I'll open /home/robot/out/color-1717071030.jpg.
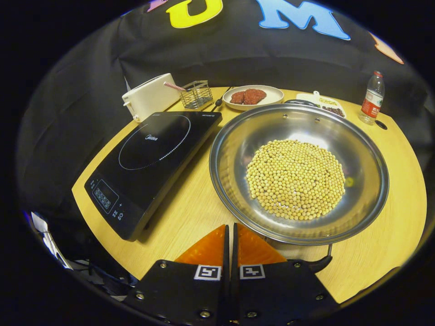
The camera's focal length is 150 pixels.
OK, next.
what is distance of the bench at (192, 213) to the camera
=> I'd estimate 0.220 m.
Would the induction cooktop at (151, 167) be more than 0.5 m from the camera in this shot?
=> no
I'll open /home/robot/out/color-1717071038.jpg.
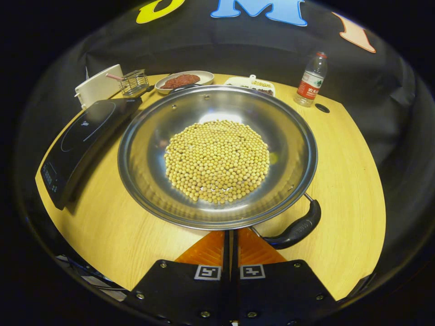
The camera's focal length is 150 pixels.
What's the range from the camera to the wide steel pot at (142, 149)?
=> The camera is 0.187 m from the wide steel pot at (142, 149).
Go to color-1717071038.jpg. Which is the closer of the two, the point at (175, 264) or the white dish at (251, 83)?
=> Going with the point at (175, 264).
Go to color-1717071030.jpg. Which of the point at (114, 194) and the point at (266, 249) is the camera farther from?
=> The point at (114, 194) sits farther back.
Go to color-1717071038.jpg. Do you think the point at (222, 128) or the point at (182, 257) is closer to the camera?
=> Going with the point at (182, 257).
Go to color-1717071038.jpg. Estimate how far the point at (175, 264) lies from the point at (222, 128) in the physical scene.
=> Approximately 0.222 m.
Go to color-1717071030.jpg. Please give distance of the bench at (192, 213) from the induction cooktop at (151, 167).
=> They're about 0.113 m apart.
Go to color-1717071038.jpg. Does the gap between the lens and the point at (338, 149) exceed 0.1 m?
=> yes
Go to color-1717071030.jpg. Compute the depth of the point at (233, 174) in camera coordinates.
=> It's 0.224 m away.
